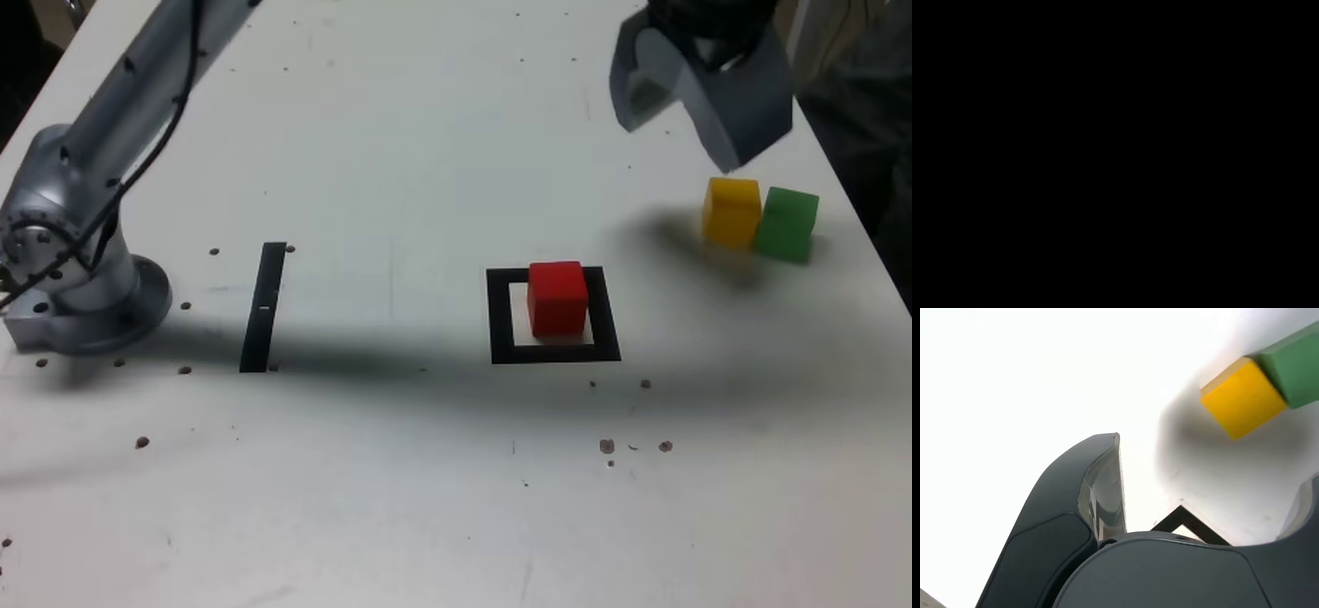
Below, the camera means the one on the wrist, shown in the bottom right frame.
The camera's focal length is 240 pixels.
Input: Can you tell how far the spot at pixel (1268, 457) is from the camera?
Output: 8.4 inches
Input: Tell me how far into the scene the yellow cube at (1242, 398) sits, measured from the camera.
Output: 6.3 inches
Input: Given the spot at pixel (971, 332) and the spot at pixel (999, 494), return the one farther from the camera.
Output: the spot at pixel (999, 494)
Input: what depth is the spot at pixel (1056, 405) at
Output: 9.8 inches
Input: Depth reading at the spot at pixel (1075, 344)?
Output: 8.6 inches
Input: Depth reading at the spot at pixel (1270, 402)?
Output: 6.1 inches
